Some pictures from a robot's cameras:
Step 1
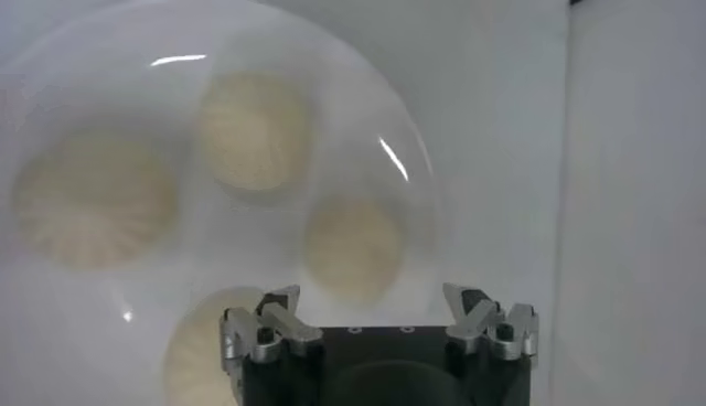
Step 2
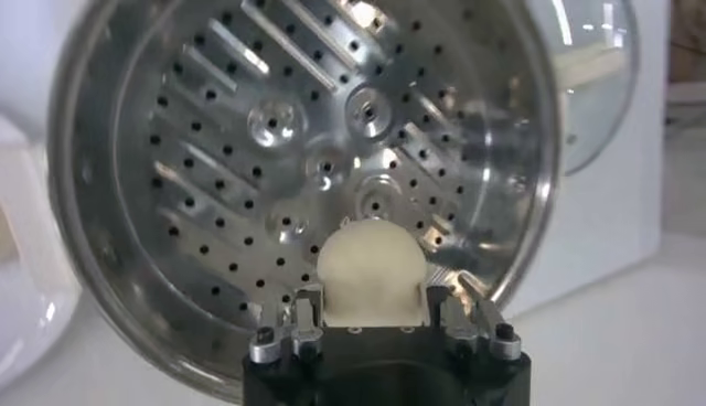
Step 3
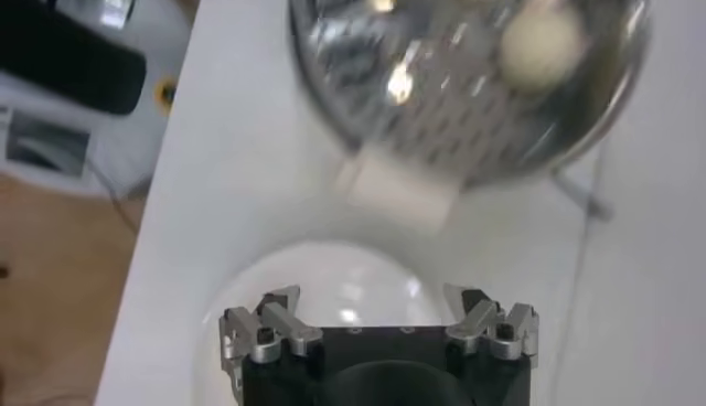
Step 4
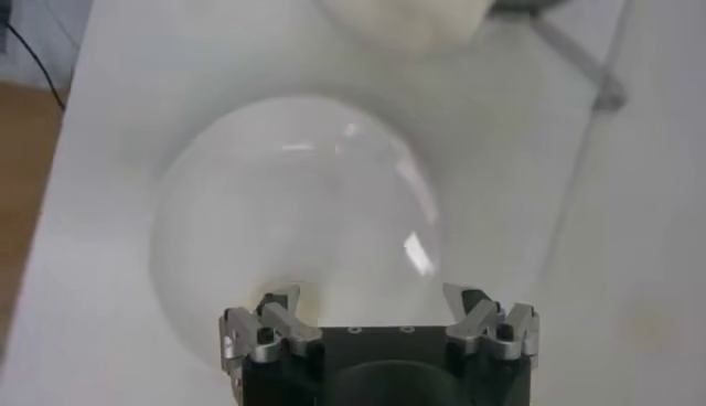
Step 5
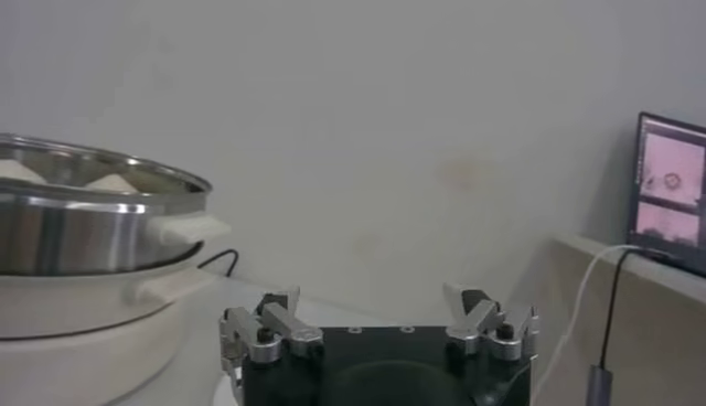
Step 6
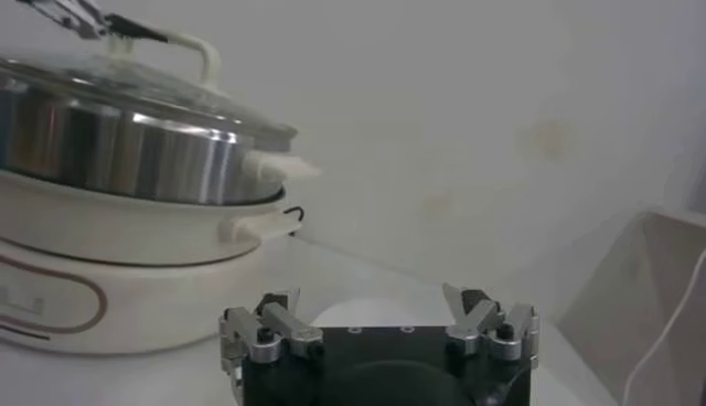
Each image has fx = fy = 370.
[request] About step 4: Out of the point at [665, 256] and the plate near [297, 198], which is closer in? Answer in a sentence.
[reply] The nearer one is the plate near [297, 198].
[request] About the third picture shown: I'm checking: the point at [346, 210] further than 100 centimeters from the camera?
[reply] no
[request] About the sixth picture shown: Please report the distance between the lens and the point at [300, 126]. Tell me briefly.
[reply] Approximately 69.1 centimeters.
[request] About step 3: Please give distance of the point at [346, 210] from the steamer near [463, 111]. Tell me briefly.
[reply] 19.4 centimeters
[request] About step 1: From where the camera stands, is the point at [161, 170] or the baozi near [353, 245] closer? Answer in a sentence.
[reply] The point at [161, 170] is in front.
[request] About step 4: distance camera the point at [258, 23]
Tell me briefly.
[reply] About 37.0 centimeters from the camera.
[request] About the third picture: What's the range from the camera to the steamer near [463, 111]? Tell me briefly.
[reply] 33.8 centimeters, roughly.
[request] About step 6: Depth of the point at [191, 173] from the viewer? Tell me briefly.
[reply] 28.3 centimeters, roughly.
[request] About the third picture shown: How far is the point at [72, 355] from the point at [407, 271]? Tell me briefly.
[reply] Roughly 118.8 centimeters.
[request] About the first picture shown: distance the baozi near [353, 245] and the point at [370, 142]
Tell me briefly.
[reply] Around 8.5 centimeters.
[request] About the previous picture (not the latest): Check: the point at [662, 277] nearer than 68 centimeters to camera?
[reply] yes
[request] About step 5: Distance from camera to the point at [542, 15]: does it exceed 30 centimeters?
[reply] yes
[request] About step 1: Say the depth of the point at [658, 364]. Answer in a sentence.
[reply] The depth is 30.9 centimeters.
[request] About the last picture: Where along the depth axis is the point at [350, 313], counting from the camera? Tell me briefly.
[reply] Looks like 45.7 centimeters.
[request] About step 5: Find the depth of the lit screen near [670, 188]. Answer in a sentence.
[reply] It's 62.4 centimeters away.
